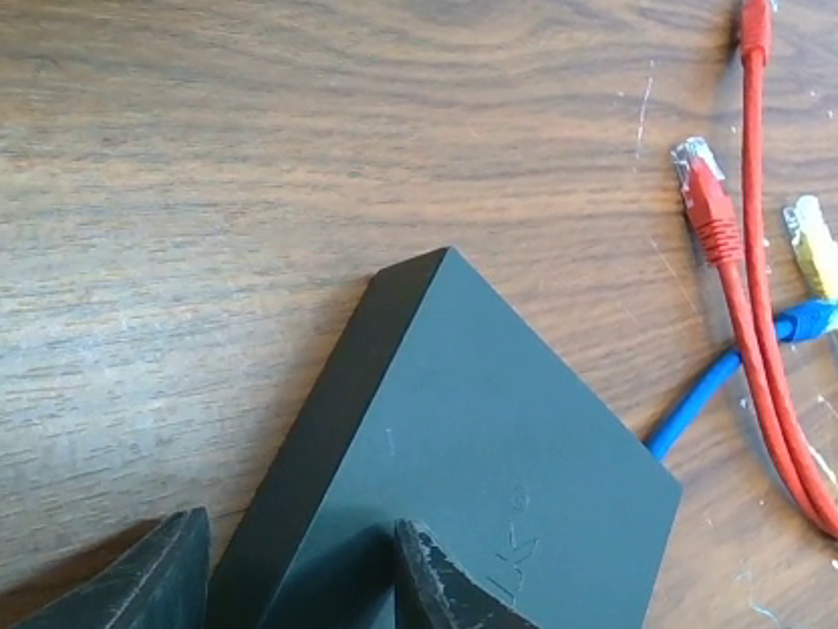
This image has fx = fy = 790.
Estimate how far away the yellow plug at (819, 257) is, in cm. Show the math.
Actual span ≈ 4.3 cm
Opposite edges: (799, 197), (833, 299)
Span in pixels = √((833 - 799)² + (299 - 197)²) = 108 px
Depth = focal length · actual span / span in pixels = 790 · 4.3 / 108 = 31.5 cm
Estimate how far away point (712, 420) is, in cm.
26.7
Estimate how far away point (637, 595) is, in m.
0.19
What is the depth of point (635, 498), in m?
0.20
